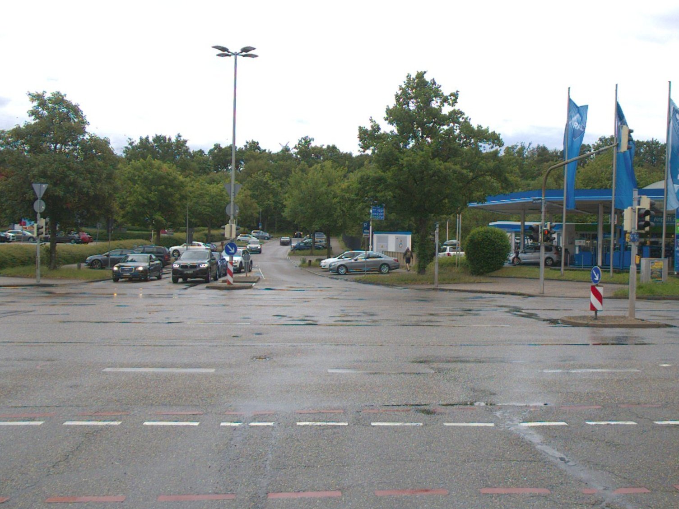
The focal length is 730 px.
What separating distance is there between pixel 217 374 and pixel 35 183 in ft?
104

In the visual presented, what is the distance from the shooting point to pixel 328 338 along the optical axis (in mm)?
13974

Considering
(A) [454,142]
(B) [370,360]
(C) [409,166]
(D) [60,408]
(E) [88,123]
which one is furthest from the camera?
(E) [88,123]

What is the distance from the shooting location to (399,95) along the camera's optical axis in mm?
42237

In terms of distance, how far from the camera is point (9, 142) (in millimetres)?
40487

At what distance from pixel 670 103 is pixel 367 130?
1626cm

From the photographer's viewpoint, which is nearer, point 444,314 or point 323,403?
point 323,403

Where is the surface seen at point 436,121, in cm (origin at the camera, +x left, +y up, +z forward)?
(-553, 721, 4120)

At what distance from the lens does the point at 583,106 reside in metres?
41.0

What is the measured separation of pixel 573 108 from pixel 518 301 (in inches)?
704

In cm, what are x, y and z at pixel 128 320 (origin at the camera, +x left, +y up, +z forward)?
(503, -149, 1778)

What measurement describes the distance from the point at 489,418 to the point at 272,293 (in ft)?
75.6

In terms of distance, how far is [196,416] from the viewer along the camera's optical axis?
7307 millimetres

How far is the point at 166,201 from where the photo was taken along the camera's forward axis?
64.1 metres

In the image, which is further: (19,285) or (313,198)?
(313,198)

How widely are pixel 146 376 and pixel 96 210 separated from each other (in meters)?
34.5

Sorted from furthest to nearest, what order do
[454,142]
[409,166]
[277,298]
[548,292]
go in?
[454,142]
[409,166]
[548,292]
[277,298]

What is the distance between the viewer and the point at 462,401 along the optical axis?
26.5ft

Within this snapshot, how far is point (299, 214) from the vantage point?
64499 millimetres

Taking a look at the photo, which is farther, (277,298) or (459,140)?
(459,140)

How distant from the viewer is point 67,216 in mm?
40506

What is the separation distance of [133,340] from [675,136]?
33265 mm

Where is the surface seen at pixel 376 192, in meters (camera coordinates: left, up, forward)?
(-2.01, 3.15, 39.08)
